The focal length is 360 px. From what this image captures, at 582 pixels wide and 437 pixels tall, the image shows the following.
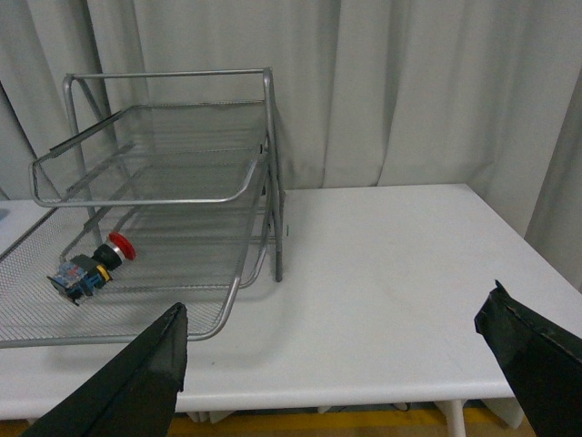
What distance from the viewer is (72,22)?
57.0 cm

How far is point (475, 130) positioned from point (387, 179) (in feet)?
0.627

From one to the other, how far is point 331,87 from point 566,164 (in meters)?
0.480

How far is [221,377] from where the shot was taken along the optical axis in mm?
395

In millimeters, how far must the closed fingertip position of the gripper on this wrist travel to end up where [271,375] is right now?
330

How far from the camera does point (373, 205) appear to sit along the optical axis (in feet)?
2.367

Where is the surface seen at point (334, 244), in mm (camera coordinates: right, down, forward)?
(72, 36, 610)

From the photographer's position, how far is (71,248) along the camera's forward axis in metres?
0.445

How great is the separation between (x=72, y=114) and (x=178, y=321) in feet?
1.748

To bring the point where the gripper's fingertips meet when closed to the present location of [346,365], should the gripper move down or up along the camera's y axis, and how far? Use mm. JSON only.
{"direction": "down", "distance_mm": 136}

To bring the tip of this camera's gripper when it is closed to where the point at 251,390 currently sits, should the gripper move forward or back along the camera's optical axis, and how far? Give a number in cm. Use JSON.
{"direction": "forward", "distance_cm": 28.0}

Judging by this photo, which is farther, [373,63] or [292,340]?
[373,63]

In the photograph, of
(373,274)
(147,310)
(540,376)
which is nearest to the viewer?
(540,376)

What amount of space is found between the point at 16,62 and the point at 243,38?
0.392 meters

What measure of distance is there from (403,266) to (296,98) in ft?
1.159

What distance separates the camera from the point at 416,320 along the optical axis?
18.06 inches

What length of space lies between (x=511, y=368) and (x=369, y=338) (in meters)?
0.366

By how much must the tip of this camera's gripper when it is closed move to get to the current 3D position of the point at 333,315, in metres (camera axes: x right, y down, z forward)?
(0.047, 0.098, 0.370)

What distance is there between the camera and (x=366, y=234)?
0.634 metres

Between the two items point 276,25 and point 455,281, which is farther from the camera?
point 276,25

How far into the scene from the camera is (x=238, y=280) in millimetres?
331

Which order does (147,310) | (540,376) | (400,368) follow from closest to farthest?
(540,376), (400,368), (147,310)

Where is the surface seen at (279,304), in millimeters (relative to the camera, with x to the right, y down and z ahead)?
(-16, 110, 491)

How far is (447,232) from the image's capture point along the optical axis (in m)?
0.631

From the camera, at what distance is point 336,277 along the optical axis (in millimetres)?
538

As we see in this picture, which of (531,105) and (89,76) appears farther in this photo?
(531,105)

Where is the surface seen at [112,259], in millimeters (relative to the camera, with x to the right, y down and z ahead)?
(-197, 40, 396)
